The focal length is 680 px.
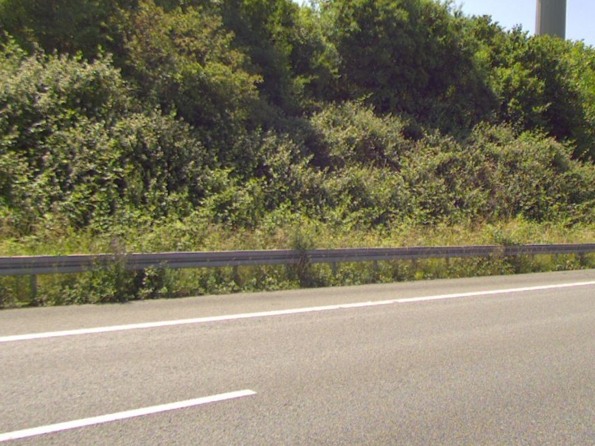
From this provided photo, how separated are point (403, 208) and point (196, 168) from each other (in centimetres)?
722

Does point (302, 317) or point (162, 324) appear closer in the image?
point (162, 324)

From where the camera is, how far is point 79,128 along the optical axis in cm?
1751

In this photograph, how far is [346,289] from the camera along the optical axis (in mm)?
14397

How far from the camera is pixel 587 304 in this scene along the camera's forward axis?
11663 millimetres

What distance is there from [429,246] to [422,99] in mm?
14644

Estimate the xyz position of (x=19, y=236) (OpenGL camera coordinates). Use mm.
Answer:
(-5746, -270, -14761)

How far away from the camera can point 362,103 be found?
29.2m

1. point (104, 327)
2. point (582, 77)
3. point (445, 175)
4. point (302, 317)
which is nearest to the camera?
point (104, 327)

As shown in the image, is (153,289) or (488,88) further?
(488,88)

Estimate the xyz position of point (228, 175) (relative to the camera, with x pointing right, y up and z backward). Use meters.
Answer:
(-1.94, 1.29, -19.80)

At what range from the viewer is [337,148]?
76.5 feet

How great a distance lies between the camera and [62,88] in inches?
715

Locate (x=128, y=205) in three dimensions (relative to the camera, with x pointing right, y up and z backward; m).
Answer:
(-3.94, 0.40, -16.48)

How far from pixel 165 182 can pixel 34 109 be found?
11.6ft

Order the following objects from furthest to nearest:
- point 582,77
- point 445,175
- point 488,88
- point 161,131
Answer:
point 582,77
point 488,88
point 445,175
point 161,131

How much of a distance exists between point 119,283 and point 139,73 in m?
10.3

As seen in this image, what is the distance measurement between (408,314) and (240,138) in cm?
1159

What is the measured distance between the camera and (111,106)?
729 inches

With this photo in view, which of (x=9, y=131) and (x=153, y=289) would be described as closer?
(x=153, y=289)

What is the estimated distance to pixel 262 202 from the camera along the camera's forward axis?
1954cm

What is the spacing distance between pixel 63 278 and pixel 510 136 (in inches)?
868

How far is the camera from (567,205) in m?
27.2
